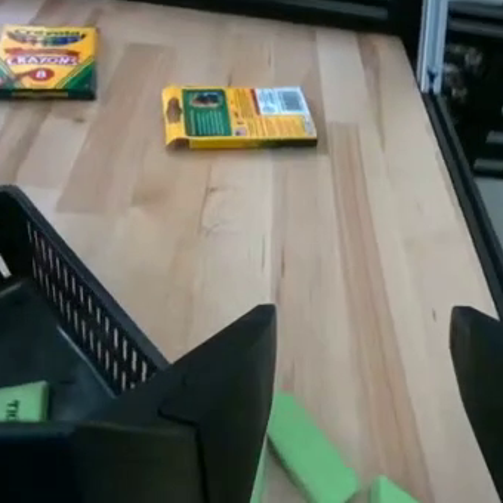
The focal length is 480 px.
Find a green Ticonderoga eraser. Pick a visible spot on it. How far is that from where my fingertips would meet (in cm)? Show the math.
Where the fingertips would meet: at (365, 324), depth ≈ 11.0 cm
Green Ticonderoga eraser: at (321, 474), depth ≈ 20.8 cm
Forward = object depth - fingertip depth = 20.8 - 11.0 = 9.8 cm
Right of the fingertips ≈ -1.0 cm
Down from the fingertips ≈ 8.3 cm
Straight-line distance = √(forward² + right² + down²) = √(9.8² + (-1.0)² + 8.3²) = 12.9 cm
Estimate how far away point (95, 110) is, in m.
0.360
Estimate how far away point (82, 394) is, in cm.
22.2
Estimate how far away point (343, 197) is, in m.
0.343
